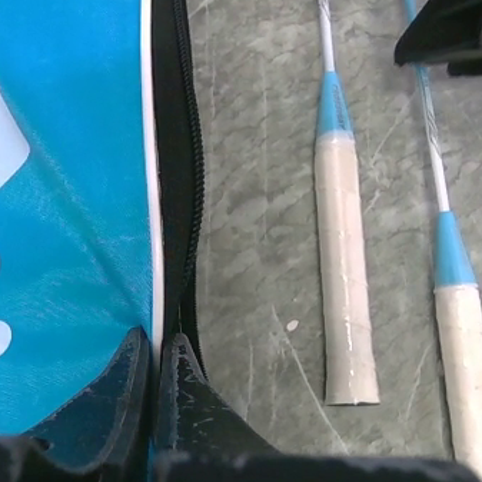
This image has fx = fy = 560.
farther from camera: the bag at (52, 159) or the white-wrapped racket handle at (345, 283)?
white-wrapped racket handle
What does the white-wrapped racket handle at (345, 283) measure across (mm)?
25
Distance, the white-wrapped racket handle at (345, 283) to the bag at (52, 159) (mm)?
206
